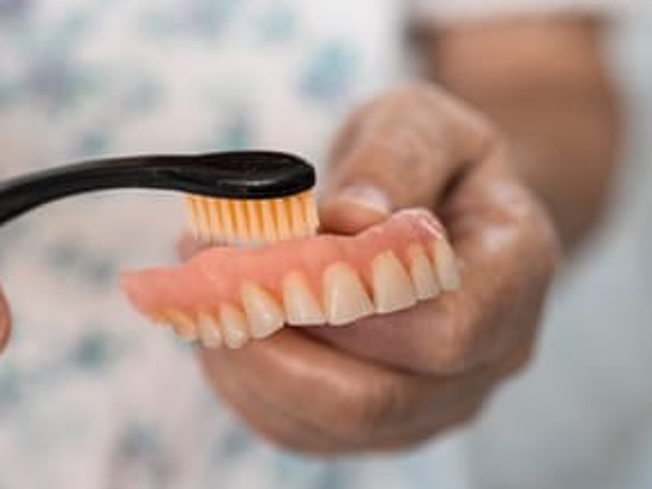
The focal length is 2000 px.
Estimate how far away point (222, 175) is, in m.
0.389
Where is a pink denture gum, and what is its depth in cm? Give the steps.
Location: (297, 281)
Edge pixels: (134, 304), (451, 254)
Size in the image = √((451 − 134)² + (304 − 254)²) = 321 px
Actual size ≈ 6.2 cm
Depth = focal length × actual size ÷ size in the image = 2000 × 6.2 ÷ 321 = 38.6 cm
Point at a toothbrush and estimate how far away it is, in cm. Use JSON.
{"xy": [202, 182], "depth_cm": 39.2}
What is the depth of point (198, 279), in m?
0.392
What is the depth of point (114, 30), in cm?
58.7
